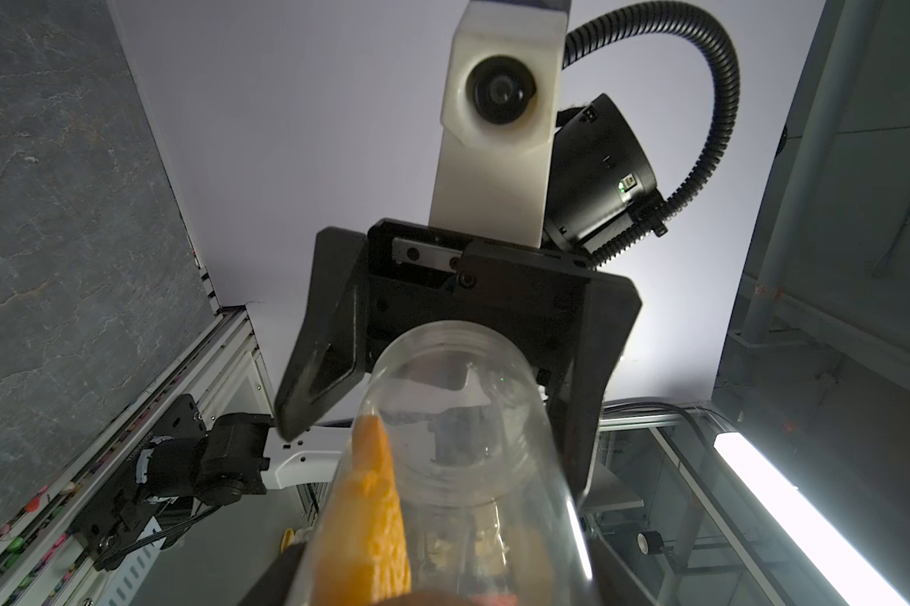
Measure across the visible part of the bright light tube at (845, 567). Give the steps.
Actual size: about 5.4 cm
Edges: (830, 583), (860, 554)
Apparent size = sqrt((860 - 830)^2 + (583 - 554)^2) = 42 px
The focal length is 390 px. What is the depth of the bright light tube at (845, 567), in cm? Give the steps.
Distance from the camera = focal length * actual size / apparent size = 390 * 5.4 / 42 = 50.1 cm
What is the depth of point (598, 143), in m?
0.178
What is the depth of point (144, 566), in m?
0.433
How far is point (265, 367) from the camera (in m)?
0.760
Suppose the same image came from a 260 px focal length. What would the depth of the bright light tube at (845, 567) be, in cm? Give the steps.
Distance from the camera = focal length * actual size / apparent size = 260 * 5.4 / 42 = 33.4 cm
